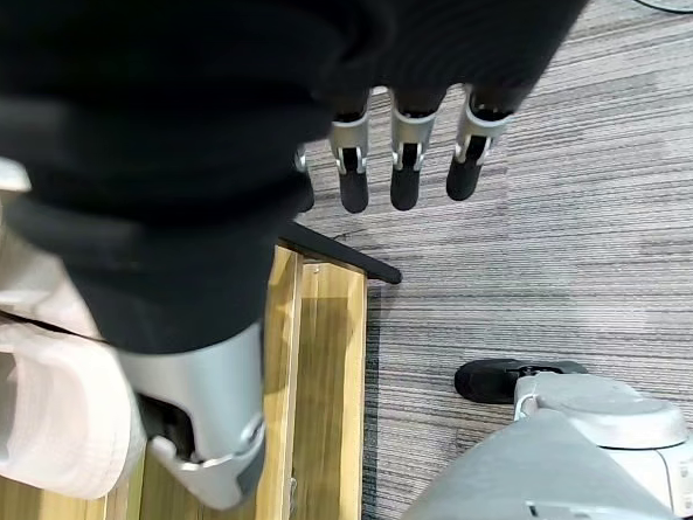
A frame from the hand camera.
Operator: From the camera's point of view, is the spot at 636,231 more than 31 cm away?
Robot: Yep
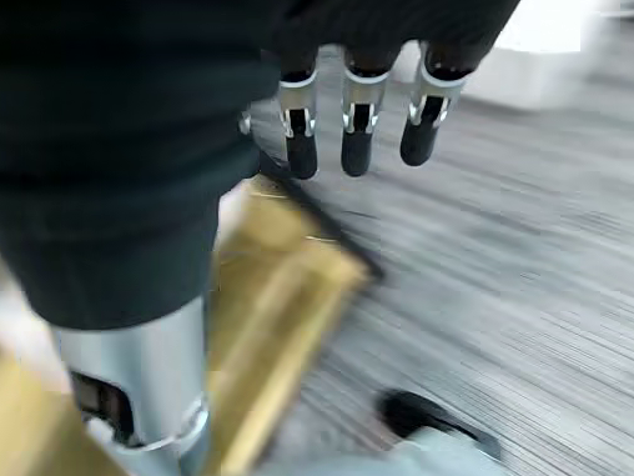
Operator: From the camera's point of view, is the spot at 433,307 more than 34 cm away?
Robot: Yep
